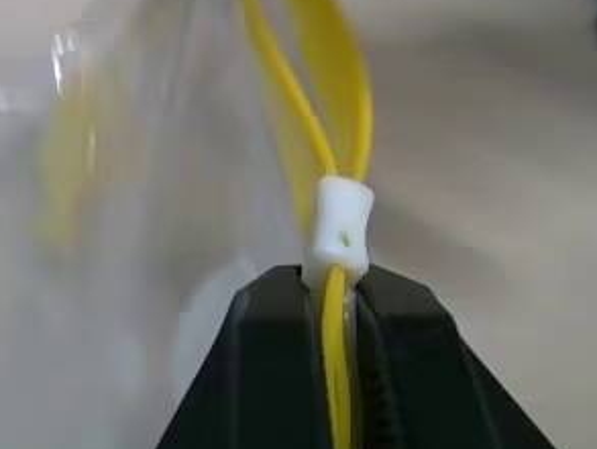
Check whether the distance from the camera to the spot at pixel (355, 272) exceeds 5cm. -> yep
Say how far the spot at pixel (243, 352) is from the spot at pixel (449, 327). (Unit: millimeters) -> That's roughly 19mm.
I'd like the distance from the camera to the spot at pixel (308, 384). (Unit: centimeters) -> The camera is 6.8cm from the spot at pixel (308, 384).
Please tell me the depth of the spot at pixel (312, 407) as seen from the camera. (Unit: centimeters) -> It's roughly 6.6cm from the lens.
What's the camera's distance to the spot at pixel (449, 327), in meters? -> About 0.076m from the camera.
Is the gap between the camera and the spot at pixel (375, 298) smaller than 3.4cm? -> nope
